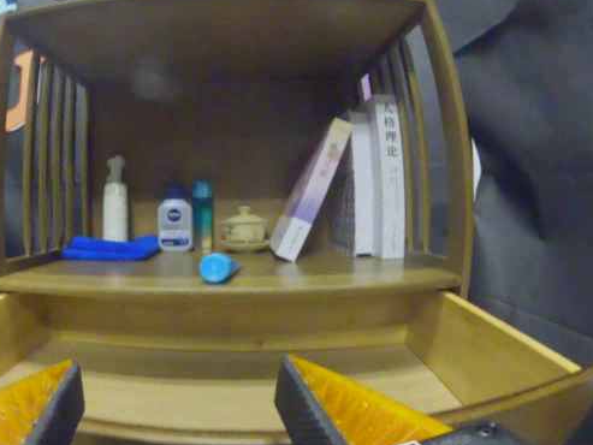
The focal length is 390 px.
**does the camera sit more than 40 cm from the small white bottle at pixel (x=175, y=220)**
yes

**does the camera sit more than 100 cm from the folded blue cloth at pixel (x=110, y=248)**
no

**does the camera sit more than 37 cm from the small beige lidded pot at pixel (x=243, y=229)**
yes

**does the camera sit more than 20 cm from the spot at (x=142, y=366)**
yes

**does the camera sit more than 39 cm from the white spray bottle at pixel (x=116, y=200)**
yes

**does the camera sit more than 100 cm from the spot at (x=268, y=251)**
no

